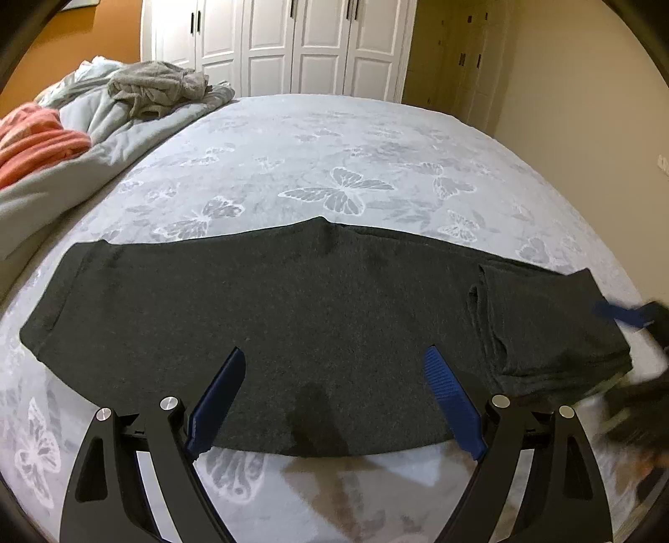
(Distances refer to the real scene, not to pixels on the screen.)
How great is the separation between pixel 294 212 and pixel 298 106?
0.84m

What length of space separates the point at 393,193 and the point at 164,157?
539 millimetres

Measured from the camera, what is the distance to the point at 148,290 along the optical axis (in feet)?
0.61

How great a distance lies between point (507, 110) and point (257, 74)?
2.48 meters

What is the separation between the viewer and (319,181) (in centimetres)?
37.9

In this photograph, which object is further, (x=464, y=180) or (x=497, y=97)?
(x=497, y=97)

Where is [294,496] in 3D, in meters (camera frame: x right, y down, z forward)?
(-0.025, 0.131, 0.114)

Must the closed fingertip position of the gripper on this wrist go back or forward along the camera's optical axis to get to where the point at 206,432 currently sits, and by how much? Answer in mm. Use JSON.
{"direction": "back", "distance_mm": 66}

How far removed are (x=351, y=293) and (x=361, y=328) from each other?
0.113 feet

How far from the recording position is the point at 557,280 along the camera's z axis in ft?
0.86

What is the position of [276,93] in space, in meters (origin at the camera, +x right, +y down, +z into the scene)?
(-0.488, -1.519, 1.667)

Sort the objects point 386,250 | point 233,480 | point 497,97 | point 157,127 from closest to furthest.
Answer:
point 233,480, point 386,250, point 157,127, point 497,97

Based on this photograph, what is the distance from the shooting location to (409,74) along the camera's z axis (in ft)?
9.77

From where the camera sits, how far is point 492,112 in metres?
2.11

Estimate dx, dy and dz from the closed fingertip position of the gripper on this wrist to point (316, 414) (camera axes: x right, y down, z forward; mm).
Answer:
(-12, 49, 16)

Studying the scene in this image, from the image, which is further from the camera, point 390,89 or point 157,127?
point 390,89

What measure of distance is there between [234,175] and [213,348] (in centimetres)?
33.0

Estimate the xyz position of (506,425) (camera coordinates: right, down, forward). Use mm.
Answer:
(50, 43, 55)

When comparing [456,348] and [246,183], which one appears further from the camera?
[246,183]

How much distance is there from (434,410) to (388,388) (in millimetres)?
37

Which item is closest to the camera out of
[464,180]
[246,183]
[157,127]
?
[246,183]

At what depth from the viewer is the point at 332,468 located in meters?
0.13

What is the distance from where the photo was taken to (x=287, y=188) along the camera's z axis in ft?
1.19

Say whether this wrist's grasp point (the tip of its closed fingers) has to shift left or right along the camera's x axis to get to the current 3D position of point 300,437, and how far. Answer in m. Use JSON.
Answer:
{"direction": "left", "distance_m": 0.021}

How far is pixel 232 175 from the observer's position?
39.1 centimetres

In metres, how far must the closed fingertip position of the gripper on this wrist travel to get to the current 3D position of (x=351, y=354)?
0.05

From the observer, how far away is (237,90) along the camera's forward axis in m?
1.61
